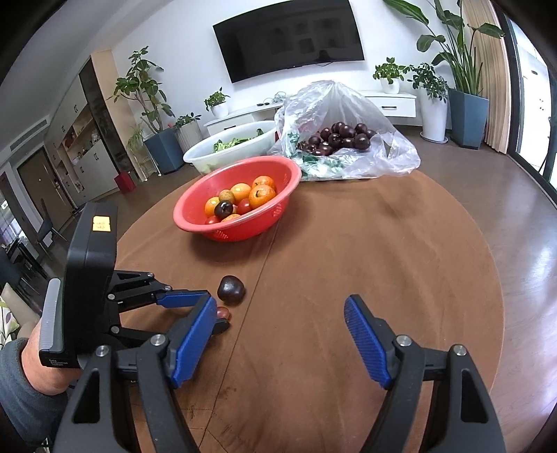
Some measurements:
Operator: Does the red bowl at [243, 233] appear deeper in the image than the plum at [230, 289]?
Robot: Yes.
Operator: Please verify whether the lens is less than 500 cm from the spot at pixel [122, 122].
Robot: Yes.
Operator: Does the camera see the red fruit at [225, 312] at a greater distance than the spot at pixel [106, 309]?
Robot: Yes.
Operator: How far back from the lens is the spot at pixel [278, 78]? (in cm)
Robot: Approximately 167.9 cm.
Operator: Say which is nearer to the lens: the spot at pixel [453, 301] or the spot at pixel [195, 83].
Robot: The spot at pixel [453, 301].
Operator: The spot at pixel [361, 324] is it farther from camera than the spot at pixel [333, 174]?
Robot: No.
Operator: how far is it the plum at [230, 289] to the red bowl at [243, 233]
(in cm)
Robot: Approximately 7.8 cm.
